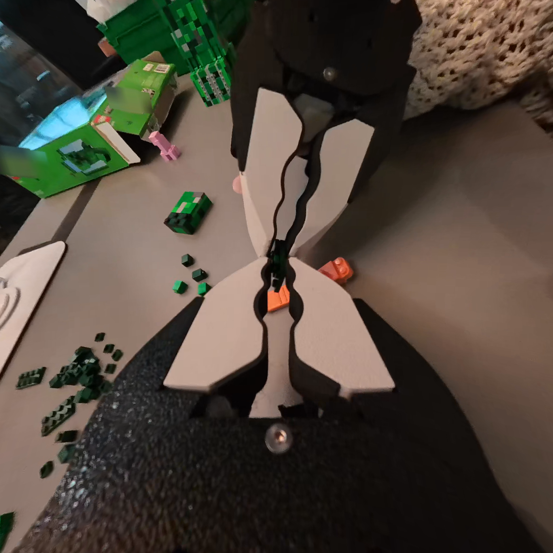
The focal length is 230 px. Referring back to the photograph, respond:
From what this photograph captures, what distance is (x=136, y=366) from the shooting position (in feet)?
0.223

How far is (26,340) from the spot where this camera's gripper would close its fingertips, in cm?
34.0

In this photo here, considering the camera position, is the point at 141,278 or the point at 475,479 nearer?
the point at 475,479

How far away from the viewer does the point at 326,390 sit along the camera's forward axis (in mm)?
67

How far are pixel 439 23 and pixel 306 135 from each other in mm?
140

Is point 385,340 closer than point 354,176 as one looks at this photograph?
Yes

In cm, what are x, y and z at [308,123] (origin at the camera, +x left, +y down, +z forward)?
(-2.1, -9.7, 14.7)

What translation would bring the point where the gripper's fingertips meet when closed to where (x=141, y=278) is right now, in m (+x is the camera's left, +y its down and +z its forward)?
(0.149, 0.011, 0.112)

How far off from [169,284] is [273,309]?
12.3 centimetres

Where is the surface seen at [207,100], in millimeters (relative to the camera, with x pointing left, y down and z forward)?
(121, -308, 405)

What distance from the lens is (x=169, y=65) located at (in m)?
0.449

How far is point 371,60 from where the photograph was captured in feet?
0.377

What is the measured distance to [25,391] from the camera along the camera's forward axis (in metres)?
0.236

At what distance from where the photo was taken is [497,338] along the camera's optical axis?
0.409 feet

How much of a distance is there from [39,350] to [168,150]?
0.308 meters

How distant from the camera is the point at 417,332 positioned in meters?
0.139

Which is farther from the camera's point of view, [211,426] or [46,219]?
[46,219]

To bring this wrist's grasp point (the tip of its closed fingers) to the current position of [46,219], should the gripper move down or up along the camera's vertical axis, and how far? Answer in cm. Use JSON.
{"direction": "up", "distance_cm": 9.9}

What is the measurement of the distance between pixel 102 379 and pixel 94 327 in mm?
66

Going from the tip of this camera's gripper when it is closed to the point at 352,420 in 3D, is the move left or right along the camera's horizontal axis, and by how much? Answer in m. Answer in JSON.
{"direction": "right", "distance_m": 0.019}

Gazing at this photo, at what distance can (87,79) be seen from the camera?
100.6cm

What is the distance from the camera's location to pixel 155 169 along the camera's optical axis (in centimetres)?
37.4

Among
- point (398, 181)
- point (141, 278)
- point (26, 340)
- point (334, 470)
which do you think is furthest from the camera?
point (26, 340)

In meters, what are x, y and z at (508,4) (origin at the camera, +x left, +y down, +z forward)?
(-0.163, -0.192, 0.163)

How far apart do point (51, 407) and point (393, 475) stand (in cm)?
29.6

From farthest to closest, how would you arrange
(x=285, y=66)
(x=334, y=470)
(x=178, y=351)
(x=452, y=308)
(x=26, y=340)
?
1. (x=26, y=340)
2. (x=452, y=308)
3. (x=285, y=66)
4. (x=178, y=351)
5. (x=334, y=470)

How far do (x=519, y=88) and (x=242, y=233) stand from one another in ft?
0.872
